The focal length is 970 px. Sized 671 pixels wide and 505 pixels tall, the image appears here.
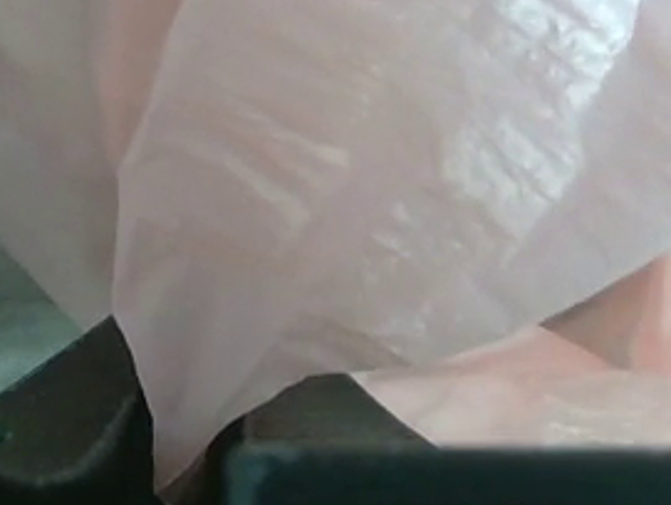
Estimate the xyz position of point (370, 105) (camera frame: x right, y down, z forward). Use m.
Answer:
(0.004, -0.018, 0.119)

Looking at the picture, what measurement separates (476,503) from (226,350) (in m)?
0.07

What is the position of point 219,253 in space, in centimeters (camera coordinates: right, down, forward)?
(-1.4, 0.0, 11.6)

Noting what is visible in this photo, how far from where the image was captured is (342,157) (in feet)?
0.39

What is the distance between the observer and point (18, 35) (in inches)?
5.55

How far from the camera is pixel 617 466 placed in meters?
0.04

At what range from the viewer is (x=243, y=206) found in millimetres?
117

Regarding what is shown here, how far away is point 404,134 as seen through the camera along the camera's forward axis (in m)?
0.12

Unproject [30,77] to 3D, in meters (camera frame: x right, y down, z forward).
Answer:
(-0.047, -0.027, 0.143)

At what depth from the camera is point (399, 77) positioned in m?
0.12

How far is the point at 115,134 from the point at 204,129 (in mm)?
31

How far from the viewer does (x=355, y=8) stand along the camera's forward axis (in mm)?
119

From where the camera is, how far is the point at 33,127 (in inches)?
5.78

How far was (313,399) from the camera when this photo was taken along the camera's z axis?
0.09 metres
